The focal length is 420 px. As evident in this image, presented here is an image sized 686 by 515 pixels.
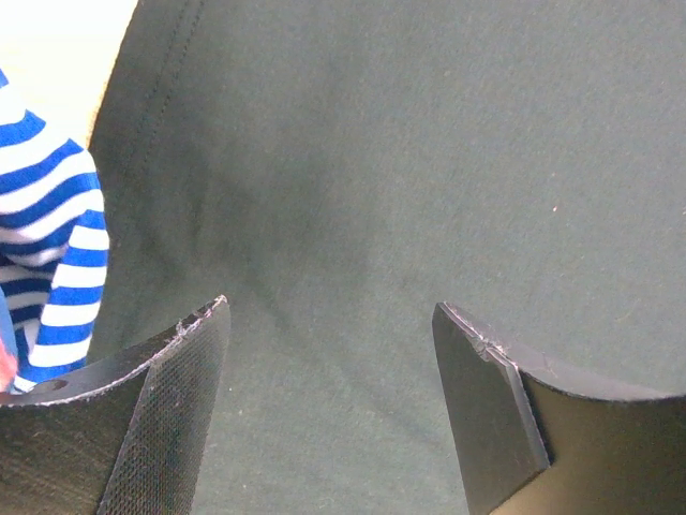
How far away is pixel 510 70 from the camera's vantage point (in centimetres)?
22.0

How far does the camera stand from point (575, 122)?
9.46 inches

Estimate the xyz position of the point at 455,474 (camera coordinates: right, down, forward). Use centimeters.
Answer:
(7.0, 13.5, 26.4)

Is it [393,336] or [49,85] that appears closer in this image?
[49,85]

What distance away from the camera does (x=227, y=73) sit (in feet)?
0.578

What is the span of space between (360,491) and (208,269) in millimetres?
156

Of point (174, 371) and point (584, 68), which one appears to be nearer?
point (174, 371)

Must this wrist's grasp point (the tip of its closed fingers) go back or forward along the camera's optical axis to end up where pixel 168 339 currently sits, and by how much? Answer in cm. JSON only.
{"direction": "back", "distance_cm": 4.4}

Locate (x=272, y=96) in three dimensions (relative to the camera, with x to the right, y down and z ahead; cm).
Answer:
(-3.1, -7.2, 18.4)

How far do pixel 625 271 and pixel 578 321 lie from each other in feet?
0.157

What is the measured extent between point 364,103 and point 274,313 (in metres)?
0.109

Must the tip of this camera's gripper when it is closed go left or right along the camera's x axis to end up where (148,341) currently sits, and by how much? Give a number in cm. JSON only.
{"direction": "left", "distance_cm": 4.6}

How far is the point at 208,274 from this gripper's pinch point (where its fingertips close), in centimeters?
7.2

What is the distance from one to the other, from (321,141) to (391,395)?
14.2 cm

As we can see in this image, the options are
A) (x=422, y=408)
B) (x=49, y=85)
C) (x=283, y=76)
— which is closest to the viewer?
(x=49, y=85)

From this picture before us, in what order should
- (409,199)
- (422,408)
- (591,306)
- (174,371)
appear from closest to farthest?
(174,371) → (409,199) → (422,408) → (591,306)

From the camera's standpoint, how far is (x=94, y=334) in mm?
179

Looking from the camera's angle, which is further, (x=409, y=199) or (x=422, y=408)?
(x=422, y=408)

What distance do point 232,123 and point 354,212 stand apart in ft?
0.227

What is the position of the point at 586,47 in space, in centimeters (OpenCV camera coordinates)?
(13.6, -11.9, 23.3)

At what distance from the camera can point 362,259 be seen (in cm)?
21.4

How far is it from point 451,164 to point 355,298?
86 mm

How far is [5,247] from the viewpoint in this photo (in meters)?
0.121

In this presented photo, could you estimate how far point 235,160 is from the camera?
0.184 meters

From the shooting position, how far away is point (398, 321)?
0.228 meters

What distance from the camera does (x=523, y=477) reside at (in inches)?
3.23

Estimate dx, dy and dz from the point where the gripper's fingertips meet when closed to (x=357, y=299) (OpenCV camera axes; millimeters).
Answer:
(10, 2, 68)
